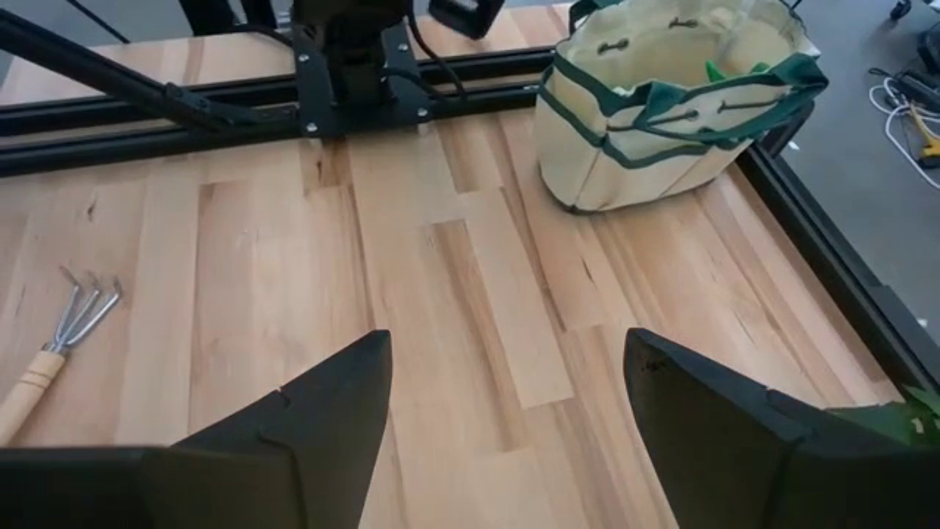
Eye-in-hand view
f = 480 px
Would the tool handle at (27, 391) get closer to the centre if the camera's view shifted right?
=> no
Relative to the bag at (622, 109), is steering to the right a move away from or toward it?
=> toward
